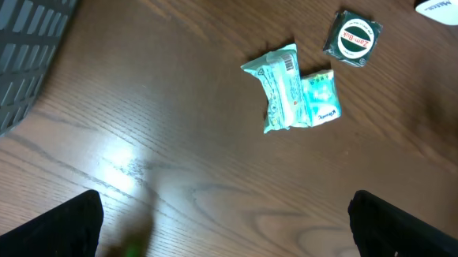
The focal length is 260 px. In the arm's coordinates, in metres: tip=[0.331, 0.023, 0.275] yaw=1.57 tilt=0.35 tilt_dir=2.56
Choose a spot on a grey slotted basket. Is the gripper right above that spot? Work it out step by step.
Grey slotted basket: pixel (22, 3)
Spot straight below the gripper: (184, 106)
Error right in the image ≈ -0.132 m
Error up in the image ≈ 0.101 m
Image right, in the arm's axes = (cos(yaw), sin(yaw)) = (cos(1.57), sin(1.57)) = (0.001, 1.000)
Image up, in the arm's axes = (-sin(yaw), cos(yaw)) = (-1.000, 0.001)
Move = error right × image right + error up × image up = -0.132 × (0.001, 1.000) + 0.101 × (-1.000, 0.001) = (-0.101, -0.132) m
Goal = tip + move = (0.331, 0.023) + (-0.101, -0.132) = (0.230, -0.109) m
Length of the move = √((-0.101)² + (-0.132)²) = 0.166 m
Lined up (within 0.02 m)? 0.166 ≥ 0.02, so no
